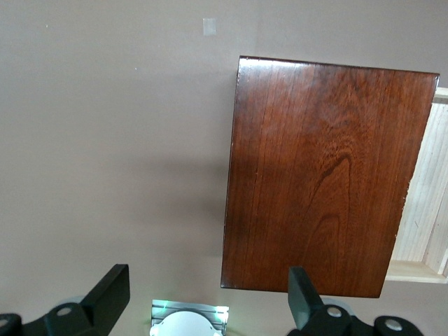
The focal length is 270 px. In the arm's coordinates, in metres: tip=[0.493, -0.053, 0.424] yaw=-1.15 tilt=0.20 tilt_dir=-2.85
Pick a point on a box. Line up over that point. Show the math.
Box: at (326, 175)
Where the gripper would land: (226, 143)
Gap right in the picture ≈ 0.145 m
Gap up in the picture ≈ -0.010 m
Picture right, in the arm's axes = (cos(yaw), sin(yaw)) = (cos(-1.15), sin(-1.15)) = (0.408, -0.913)
Picture up, in the arm's axes = (-sin(yaw), cos(yaw)) = (0.913, 0.408)
Move = gap right * picture right + gap up * picture up = 0.145 * (0.408, -0.913) + (-0.010) * (0.913, 0.408) = (0.050, -0.136) m
New position = tip + move = (0.493, -0.053) + (0.050, -0.136) = (0.543, -0.189) m
Length of the move = sqrt(0.050^2 + (-0.136)^2) = 0.145 m
Lined up to begin with (within 0.02 m)? 0.145 >= 0.02, so no
